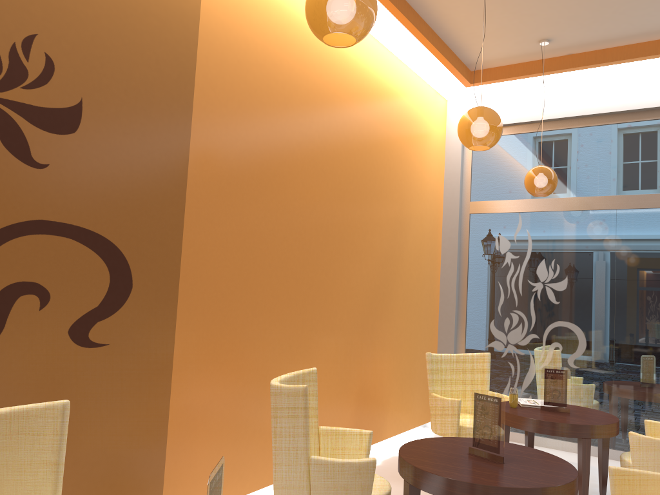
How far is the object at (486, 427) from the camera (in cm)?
292.5
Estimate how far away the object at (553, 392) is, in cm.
435.0
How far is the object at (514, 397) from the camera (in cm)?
441.5
